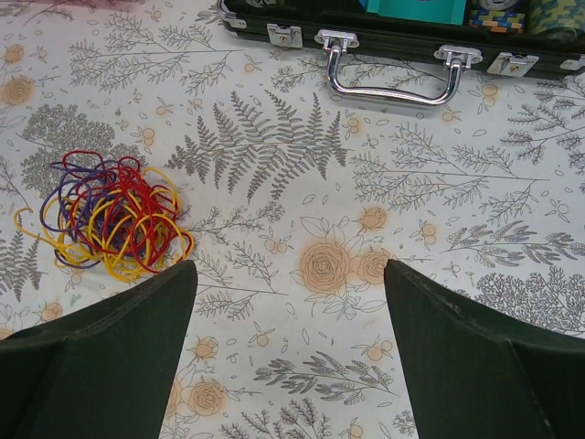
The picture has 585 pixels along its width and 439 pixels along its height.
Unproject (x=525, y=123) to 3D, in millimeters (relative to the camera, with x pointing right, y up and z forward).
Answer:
(192, 82, 293)

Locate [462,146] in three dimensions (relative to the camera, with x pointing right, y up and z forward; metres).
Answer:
(0.141, 0.063, 0.295)

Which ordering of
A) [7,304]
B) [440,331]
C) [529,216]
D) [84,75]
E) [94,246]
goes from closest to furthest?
1. [440,331]
2. [94,246]
3. [529,216]
4. [7,304]
5. [84,75]

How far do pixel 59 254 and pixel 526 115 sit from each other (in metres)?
0.414

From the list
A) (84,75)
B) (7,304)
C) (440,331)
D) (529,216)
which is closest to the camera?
(440,331)

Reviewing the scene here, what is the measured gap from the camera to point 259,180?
30.7 centimetres

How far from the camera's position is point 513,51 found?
266 millimetres

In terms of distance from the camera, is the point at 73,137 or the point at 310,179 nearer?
the point at 310,179

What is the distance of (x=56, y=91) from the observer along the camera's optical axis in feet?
1.099

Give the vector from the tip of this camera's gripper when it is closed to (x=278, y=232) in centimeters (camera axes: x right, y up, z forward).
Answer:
(-1.1, 1.1, 15.0)

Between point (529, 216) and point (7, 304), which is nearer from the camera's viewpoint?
point (529, 216)

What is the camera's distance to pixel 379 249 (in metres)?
0.290

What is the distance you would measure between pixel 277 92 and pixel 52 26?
0.234 metres

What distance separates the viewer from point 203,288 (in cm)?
29.8

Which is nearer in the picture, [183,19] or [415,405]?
[415,405]

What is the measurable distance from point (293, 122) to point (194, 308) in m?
0.179

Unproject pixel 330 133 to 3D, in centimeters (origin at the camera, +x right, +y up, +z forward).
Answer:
(3.2, 7.6, 30.7)

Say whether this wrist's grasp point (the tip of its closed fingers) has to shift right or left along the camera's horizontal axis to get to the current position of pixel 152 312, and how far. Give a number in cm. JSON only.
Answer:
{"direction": "left", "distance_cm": 3.9}

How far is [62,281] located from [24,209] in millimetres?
77

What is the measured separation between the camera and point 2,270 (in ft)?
1.037

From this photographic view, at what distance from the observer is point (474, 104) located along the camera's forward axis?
0.299 m

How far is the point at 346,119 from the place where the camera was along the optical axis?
0.307m

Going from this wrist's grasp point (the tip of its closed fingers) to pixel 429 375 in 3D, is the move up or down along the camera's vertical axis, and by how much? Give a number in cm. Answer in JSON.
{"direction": "down", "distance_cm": 2.4}

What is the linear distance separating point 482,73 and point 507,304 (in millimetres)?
191

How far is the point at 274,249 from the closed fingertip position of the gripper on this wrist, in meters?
0.149

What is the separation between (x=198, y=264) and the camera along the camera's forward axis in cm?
30.1

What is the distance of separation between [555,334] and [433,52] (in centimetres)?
26.7
